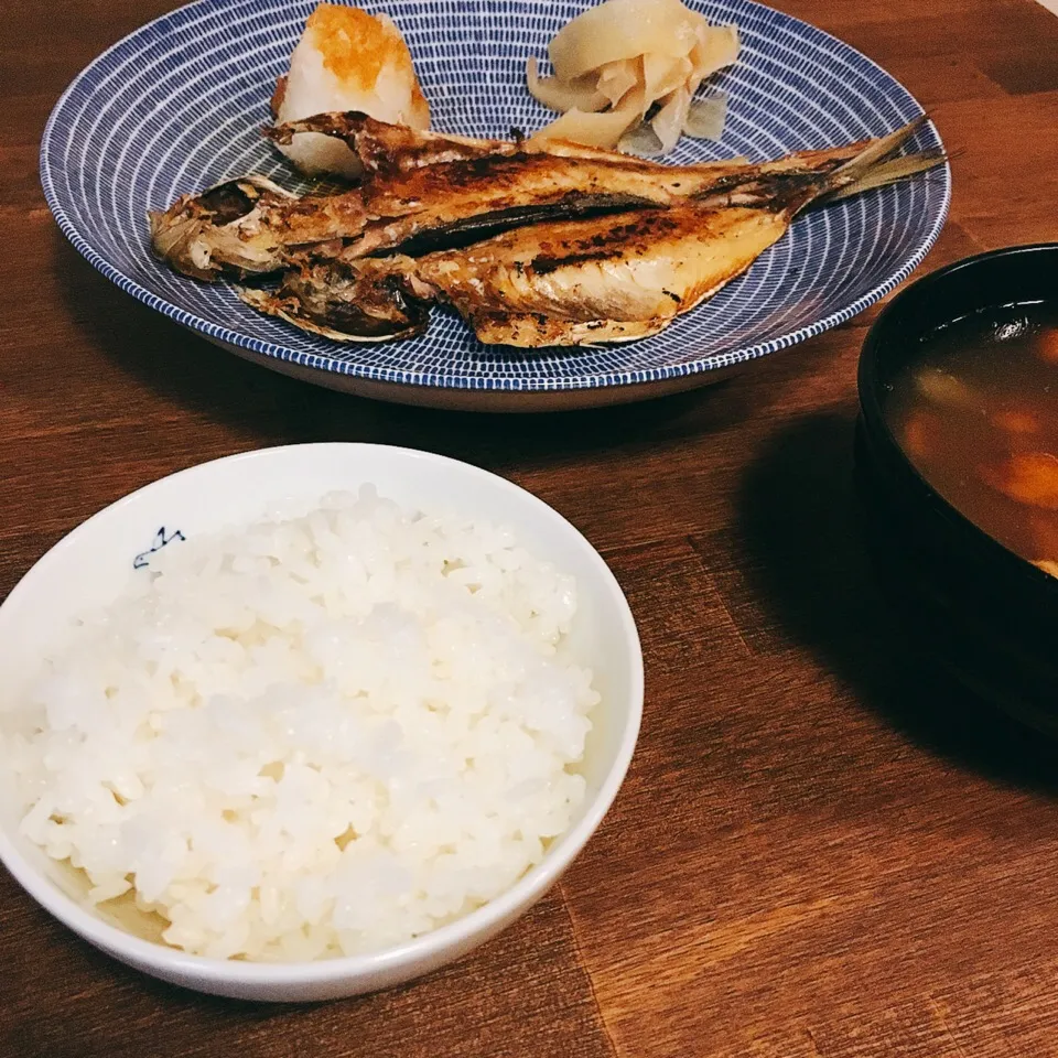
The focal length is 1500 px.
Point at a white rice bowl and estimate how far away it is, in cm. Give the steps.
Location: (312, 730)
Edges: (21, 796), (585, 668)
Apparent span = sqrt((585 - 21)^2 + (796 - 668)^2) = 578 px
Actual span ≈ 10.1 cm
Depth = focal length * actual span / apparent span = 1500 * 10.1 / 578 = 26.2 cm
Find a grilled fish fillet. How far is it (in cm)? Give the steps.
Location: (436, 196)
Edges: (155, 229), (861, 147)
Apparent span = sqrt((861 - 155)^2 + (229 - 147)^2) = 711 px
Actual span ≈ 18.1 cm
Depth = focal length * actual span / apparent span = 1500 * 18.1 / 711 = 38.2 cm
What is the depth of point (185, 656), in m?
0.269
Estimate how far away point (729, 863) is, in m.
0.283
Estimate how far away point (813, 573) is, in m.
0.326
